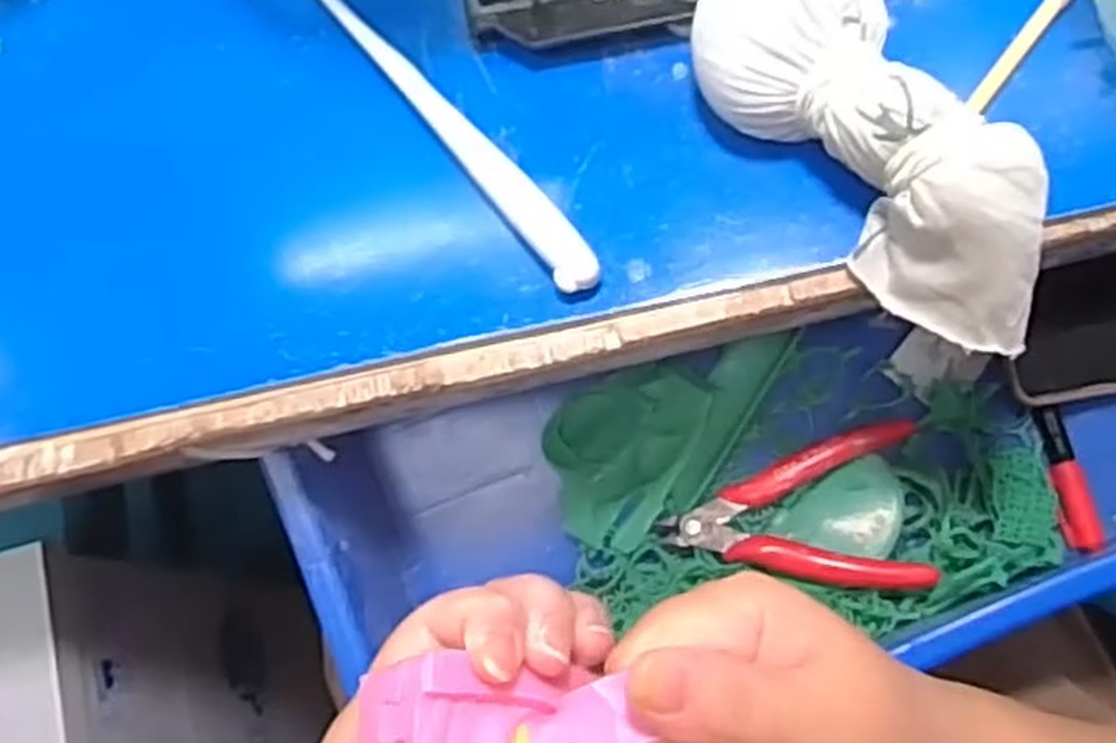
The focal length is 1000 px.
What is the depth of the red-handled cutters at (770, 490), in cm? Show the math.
Endpoints: (669, 525), (940, 574)
Physical span ~ 12.5 cm
Apparent span = sqrt((940 - 669)**2 + (574 - 525)**2) = 275 px
Distance from the camera = focal length * physical span / apparent span = 1000 * 12.5 / 275 = 45.5 cm
